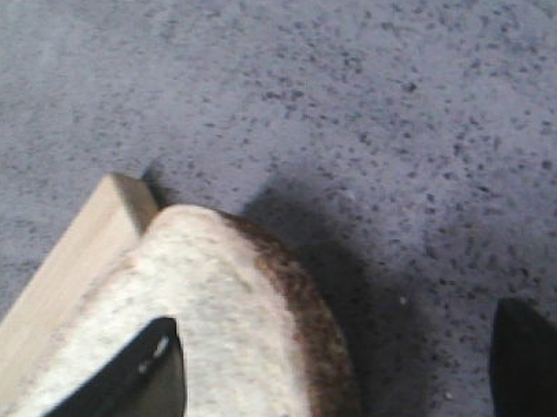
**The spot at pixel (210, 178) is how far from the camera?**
approximately 25.0 centimeters

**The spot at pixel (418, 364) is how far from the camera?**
approximately 17.1 centimeters

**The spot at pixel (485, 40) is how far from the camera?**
approximately 18.1 centimeters

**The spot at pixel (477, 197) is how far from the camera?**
approximately 17.1 centimeters

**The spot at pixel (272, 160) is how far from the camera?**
approximately 22.9 centimeters

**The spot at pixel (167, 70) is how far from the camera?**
approximately 29.1 centimeters

